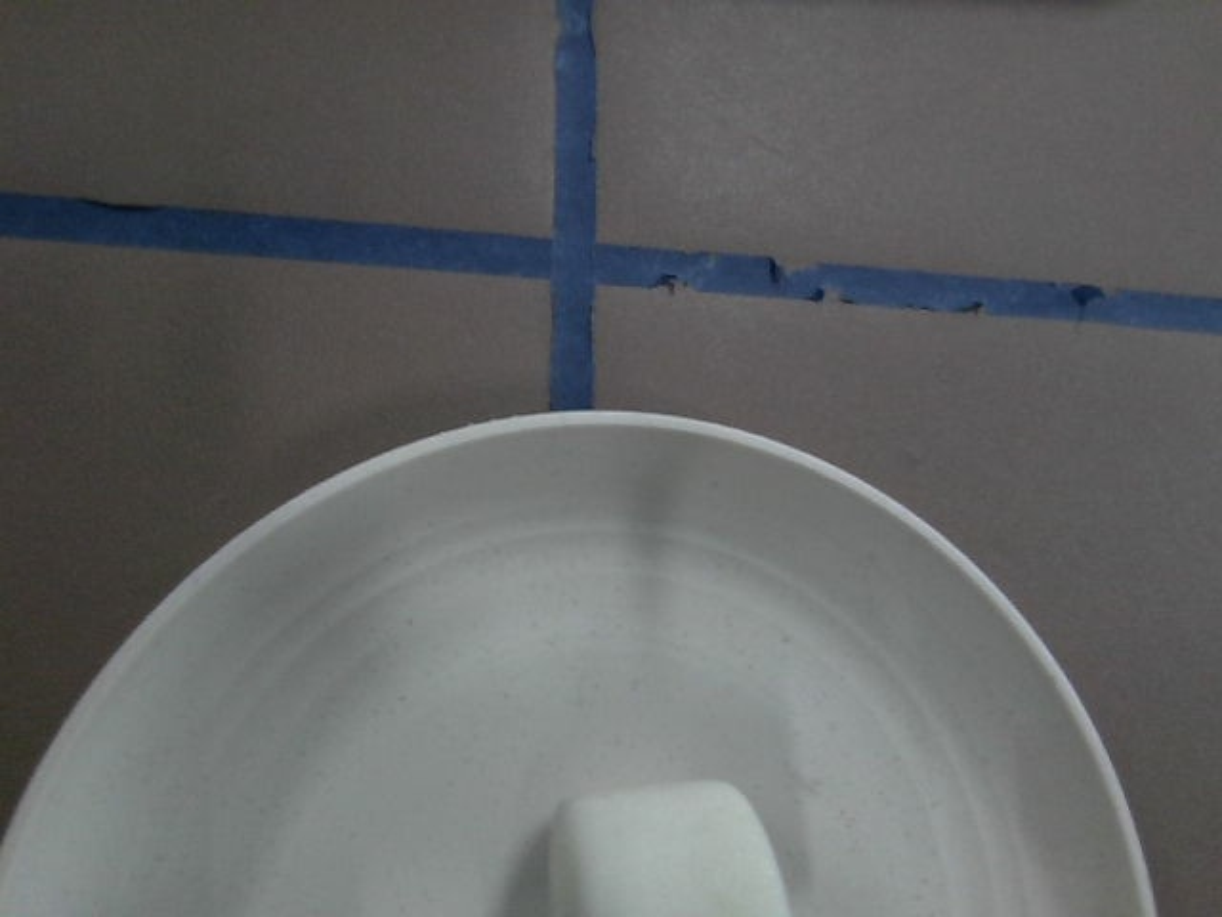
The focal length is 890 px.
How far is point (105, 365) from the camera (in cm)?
18.1
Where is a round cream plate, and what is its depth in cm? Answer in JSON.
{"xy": [520, 616], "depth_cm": 17.9}
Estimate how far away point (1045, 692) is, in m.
0.17
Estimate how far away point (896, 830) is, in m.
0.18
